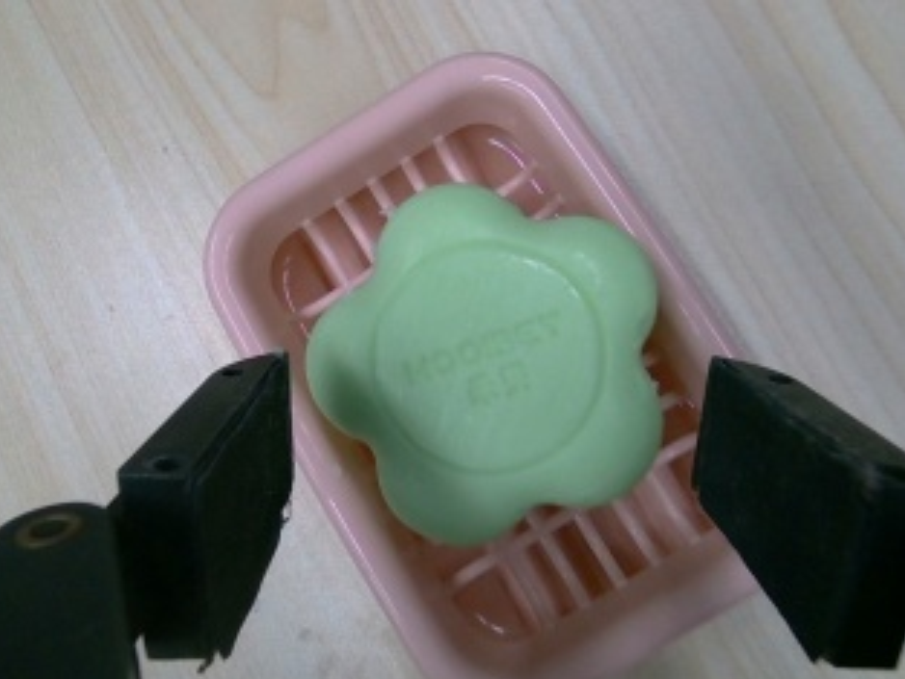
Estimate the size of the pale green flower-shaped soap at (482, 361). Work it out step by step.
Real span ≈ 6.1 cm
Edge pixels: (475, 190), (490, 539)
Apparent span = √((490 − 475)² + (539 − 190)²) = 349 px
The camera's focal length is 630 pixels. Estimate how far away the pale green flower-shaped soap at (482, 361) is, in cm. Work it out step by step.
Depth = focal length × real span ÷ apparent span = 630 × 6.1 ÷ 349 = 11.0 cm
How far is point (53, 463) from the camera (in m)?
0.166
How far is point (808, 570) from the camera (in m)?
0.070
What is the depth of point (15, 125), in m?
0.175
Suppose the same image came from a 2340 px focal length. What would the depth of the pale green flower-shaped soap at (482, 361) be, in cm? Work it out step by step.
Depth = focal length × real span ÷ apparent span = 2340 × 6.1 ÷ 349 = 40.9 cm
